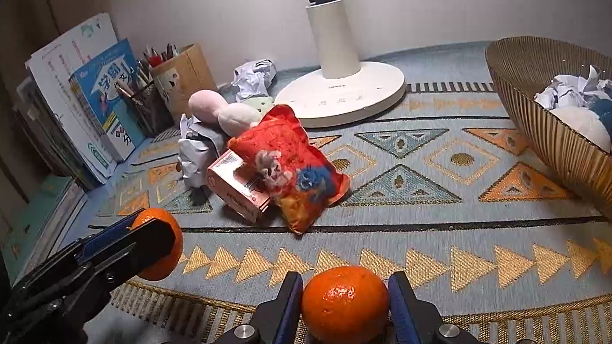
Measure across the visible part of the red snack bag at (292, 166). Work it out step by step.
True span ≈ 4.7 cm
Opposite edges: (263, 189), (317, 148)
Span in pixels = √((317 − 263)² + (189 − 148)²) = 68 px
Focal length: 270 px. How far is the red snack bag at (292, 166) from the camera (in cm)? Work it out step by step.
Distance from the camera = focal length × true span ÷ span in pixels = 270 × 4.7 ÷ 68 = 18.7 cm
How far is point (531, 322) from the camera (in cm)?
10.6
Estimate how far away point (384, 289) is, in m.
0.114
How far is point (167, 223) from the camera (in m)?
0.116
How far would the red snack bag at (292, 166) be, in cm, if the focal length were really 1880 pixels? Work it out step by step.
Distance from the camera = focal length × true span ÷ span in pixels = 1880 × 4.7 ÷ 68 = 129.9 cm
